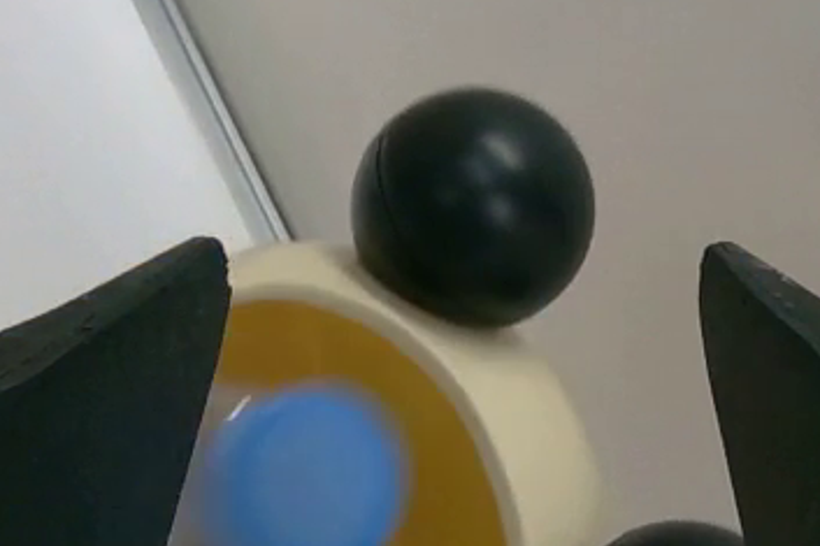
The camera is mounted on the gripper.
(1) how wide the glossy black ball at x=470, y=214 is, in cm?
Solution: 6.8 centimetres
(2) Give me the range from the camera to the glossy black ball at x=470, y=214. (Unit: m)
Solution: Depth: 0.242 metres.
